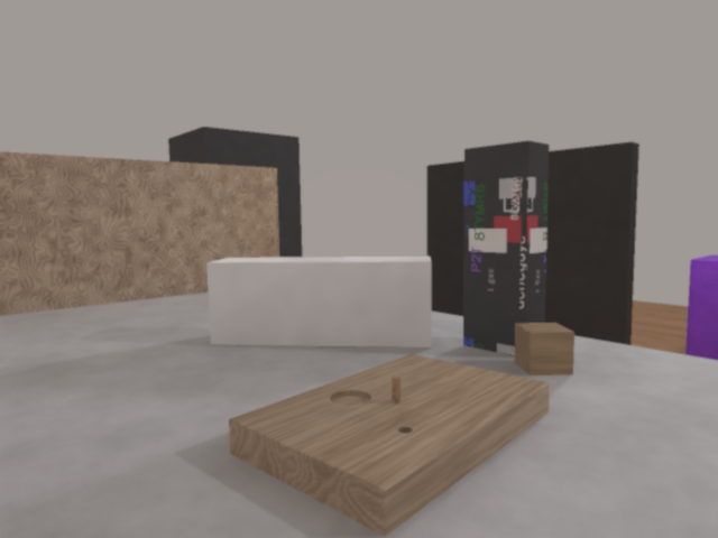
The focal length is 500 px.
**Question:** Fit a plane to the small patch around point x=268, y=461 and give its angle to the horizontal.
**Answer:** 90°.

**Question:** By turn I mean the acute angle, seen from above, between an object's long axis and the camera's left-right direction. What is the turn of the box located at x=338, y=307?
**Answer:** 6°.

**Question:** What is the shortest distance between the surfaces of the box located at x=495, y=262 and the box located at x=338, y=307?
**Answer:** 34 millimeters.

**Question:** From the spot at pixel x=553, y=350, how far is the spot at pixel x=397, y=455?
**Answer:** 236 millimeters.

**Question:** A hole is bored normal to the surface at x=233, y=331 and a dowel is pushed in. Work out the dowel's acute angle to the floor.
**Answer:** 0°.

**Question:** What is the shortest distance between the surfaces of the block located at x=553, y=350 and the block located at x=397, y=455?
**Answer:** 69 millimeters.

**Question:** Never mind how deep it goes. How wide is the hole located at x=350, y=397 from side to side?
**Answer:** 27 millimeters.

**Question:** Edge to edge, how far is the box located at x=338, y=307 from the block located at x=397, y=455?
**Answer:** 99 millimeters.

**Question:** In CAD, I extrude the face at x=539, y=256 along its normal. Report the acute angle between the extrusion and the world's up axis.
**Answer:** 90°.

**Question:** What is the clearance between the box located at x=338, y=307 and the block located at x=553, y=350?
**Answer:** 90 millimeters.

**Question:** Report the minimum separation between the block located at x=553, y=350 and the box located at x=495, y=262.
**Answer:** 13 millimeters.

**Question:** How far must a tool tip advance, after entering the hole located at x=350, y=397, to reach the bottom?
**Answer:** 4 millimeters.

